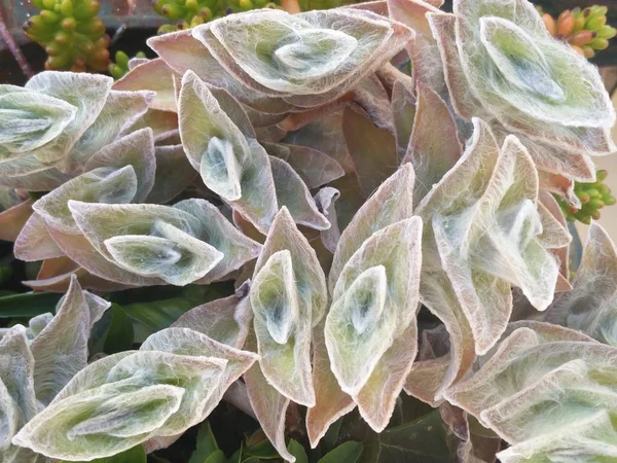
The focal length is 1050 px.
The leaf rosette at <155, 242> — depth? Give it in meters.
roughly 0.303 m
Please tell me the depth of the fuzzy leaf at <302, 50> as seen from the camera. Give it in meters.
roughly 0.303 m
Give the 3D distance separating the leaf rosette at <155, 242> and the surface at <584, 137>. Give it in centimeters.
roughly 12.7 cm
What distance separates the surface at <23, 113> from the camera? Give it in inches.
roughly 12.3 in
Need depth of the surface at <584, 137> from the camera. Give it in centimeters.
roughly 30.4 cm
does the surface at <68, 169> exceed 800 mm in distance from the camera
no
